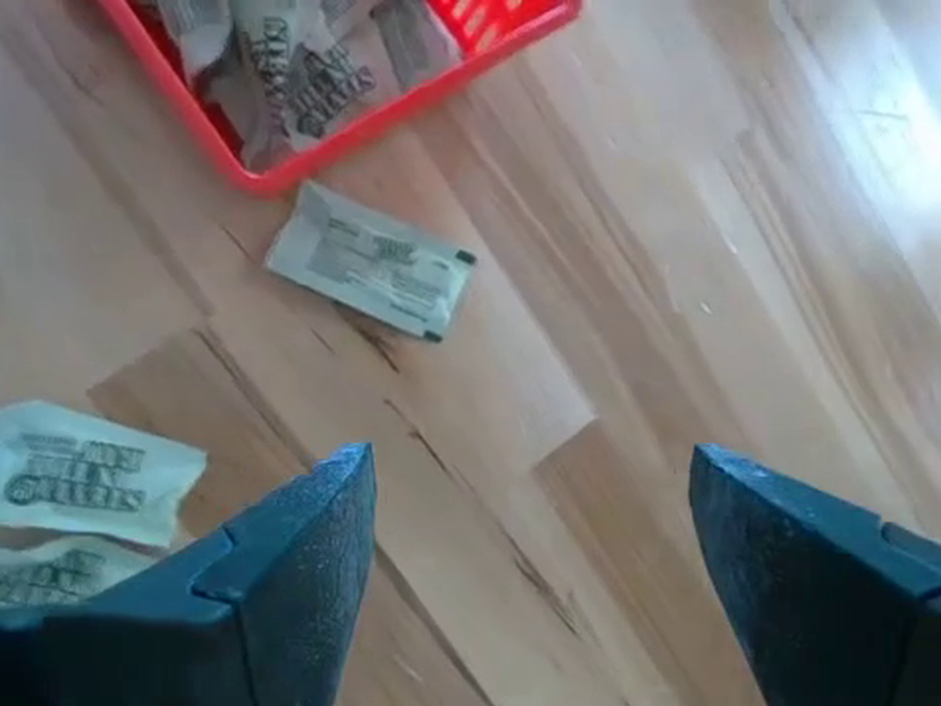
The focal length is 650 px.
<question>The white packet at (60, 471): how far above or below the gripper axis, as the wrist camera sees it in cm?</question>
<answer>3.7 cm down</answer>
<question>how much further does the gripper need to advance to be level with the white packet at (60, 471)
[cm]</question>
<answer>about 6.2 cm</answer>
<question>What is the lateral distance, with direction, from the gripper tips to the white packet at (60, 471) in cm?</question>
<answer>12.9 cm to the left</answer>
